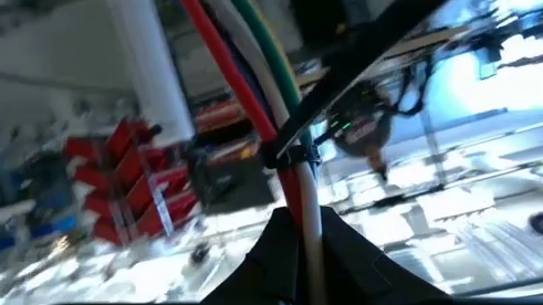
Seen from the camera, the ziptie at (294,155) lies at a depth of 9 cm.
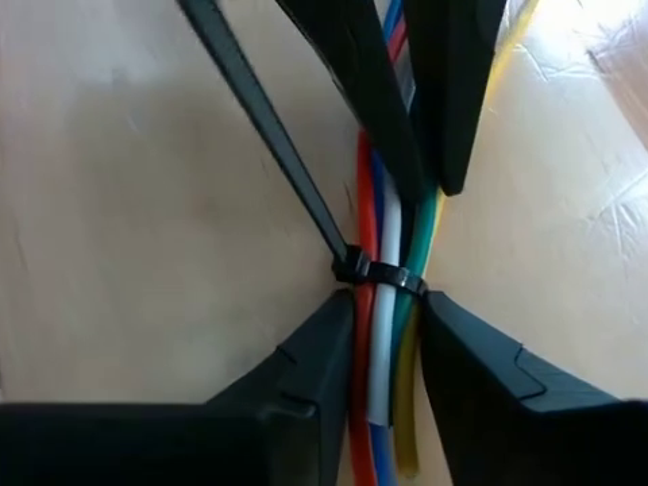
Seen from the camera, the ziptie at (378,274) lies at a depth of 10 cm.
